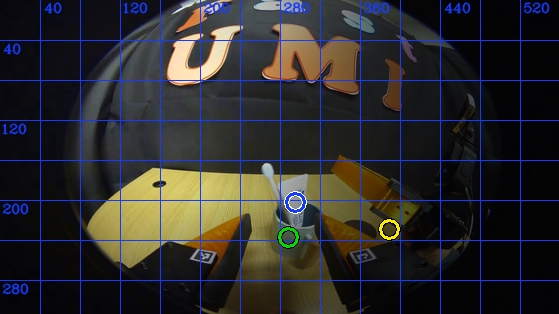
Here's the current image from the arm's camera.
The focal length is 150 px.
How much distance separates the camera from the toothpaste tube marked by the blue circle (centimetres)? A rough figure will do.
19 cm.
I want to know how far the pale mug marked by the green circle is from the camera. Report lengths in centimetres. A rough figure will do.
20 cm.
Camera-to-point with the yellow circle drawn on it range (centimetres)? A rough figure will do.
27 cm.
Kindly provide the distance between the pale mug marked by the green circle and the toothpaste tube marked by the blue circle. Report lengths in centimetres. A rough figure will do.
8 cm.
